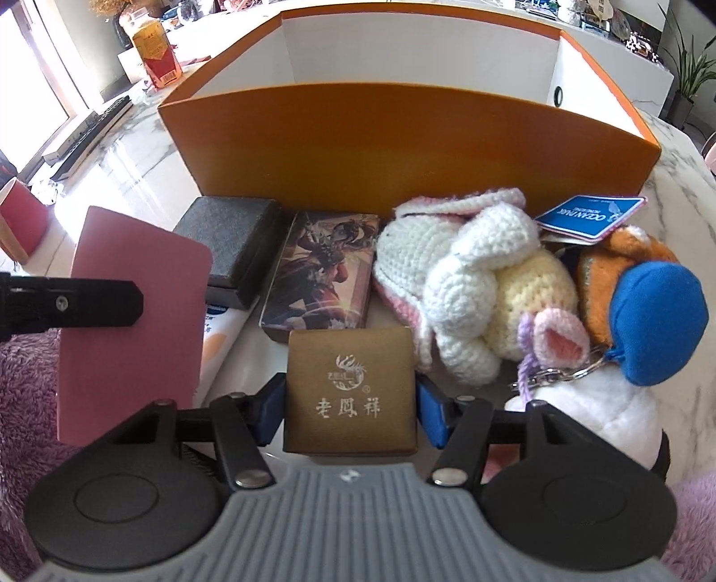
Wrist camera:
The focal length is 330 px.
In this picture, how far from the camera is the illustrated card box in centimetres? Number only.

19.7

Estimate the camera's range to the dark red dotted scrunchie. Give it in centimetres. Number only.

No dark red dotted scrunchie in view.

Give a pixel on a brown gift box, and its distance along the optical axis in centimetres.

[350, 389], 12.1 centimetres

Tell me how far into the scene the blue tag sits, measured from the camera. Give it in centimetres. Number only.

12.2

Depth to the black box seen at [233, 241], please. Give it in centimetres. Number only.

19.8

